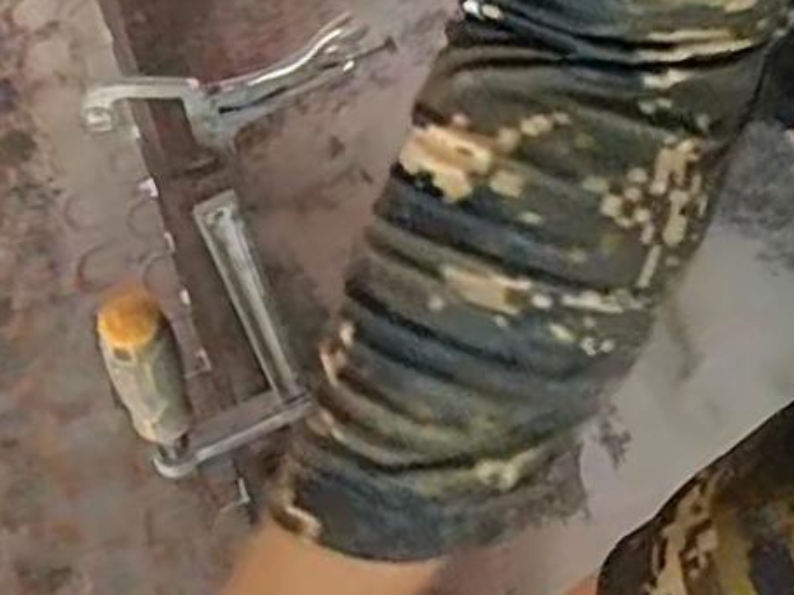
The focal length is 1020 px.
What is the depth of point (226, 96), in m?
0.558
